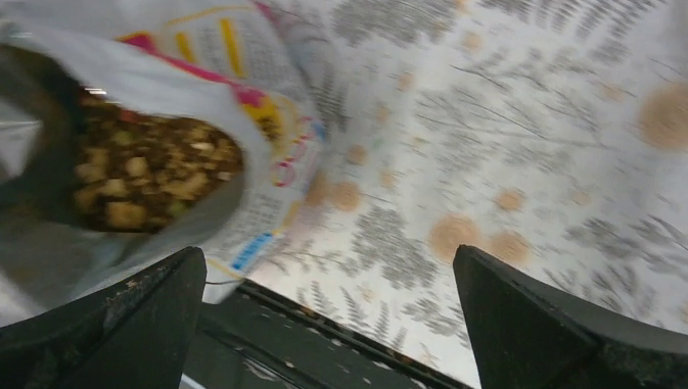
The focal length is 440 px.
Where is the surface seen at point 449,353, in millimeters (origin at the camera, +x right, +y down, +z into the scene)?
(86, 132, 364)

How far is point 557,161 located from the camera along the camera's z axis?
332 millimetres

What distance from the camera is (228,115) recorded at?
0.210 meters

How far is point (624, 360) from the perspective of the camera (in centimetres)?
6.4

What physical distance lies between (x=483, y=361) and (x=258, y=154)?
14.9 cm

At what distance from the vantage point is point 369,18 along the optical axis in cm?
40.8

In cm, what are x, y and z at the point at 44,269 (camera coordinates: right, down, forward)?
(-16.7, 4.2, 23.9)

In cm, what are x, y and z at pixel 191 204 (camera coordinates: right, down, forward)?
(-10.2, 0.7, 29.2)

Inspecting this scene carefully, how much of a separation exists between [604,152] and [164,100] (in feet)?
0.961

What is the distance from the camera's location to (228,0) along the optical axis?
296mm

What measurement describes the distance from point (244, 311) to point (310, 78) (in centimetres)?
25.1

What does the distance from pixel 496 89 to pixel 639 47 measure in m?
0.096

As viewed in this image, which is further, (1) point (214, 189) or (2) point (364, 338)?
(2) point (364, 338)

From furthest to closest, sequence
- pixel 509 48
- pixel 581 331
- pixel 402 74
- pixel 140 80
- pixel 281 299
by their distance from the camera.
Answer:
pixel 281 299 > pixel 402 74 > pixel 509 48 > pixel 140 80 > pixel 581 331

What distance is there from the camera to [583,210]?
12.72 inches

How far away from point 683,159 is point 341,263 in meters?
0.270

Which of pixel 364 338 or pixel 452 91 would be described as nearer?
pixel 452 91

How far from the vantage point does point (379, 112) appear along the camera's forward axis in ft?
1.314

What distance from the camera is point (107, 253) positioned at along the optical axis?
0.851 feet

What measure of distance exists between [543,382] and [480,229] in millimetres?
277

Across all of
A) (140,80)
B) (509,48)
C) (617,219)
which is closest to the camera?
(140,80)

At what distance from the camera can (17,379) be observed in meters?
0.060

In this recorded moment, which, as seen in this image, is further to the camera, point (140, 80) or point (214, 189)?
point (214, 189)
